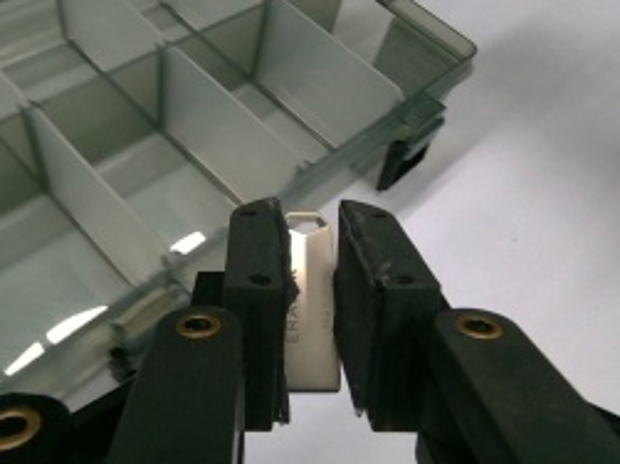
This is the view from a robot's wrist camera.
The estimated distance from the small silver metal tag near x=312, y=309 to the spot at x=233, y=290 is 24 millimetres.
The picture puts the spot at x=616, y=77 at a depth of 300 millimetres.
Of the small silver metal tag near x=312, y=309 and the spot at x=233, y=290, the one nearer the lens is the spot at x=233, y=290.
